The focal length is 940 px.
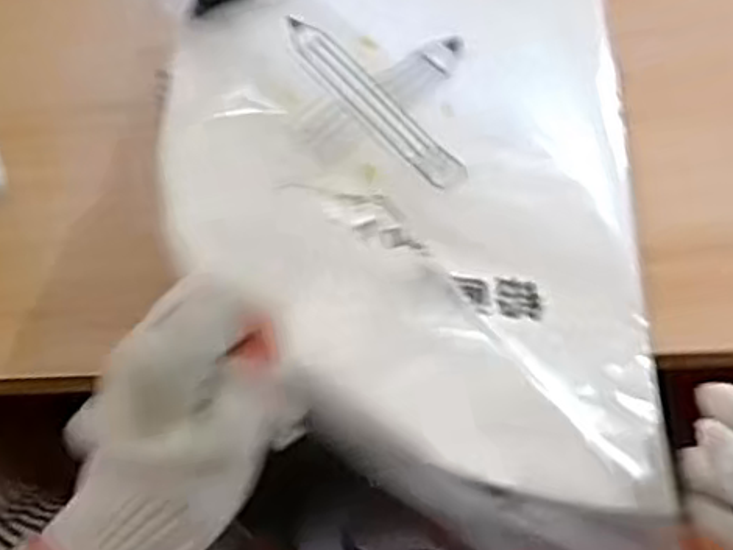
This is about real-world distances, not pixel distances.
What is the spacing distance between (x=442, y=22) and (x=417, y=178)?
0.129 meters

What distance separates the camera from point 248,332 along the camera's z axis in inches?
13.88

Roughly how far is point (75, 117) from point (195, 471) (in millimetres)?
354

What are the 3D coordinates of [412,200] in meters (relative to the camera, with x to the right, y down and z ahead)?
(0.028, -0.048, 0.595)

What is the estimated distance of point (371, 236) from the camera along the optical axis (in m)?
0.512

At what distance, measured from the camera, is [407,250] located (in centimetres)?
52.0

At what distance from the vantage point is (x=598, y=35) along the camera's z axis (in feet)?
2.167

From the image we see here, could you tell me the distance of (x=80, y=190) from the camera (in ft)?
1.965

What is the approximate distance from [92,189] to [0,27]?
14.2 cm

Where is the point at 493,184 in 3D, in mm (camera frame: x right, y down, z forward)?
(78, -58, 603)

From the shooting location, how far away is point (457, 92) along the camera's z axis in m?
0.628

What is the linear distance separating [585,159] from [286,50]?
204 millimetres

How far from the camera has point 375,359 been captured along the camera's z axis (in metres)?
0.485

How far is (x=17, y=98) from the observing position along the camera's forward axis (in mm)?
613

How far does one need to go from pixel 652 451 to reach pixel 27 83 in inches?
17.91

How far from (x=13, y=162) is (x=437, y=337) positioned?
0.992 feet

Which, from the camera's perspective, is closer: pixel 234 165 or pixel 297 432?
pixel 297 432

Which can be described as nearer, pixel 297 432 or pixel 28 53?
pixel 297 432

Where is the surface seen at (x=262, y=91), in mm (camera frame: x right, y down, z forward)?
(-67, -119, 595)

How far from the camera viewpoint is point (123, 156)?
2.009 feet

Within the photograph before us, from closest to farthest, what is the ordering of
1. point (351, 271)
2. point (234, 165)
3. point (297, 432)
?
1. point (297, 432)
2. point (351, 271)
3. point (234, 165)

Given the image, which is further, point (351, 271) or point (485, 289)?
point (485, 289)

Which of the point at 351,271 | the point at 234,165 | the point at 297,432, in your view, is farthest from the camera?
the point at 234,165
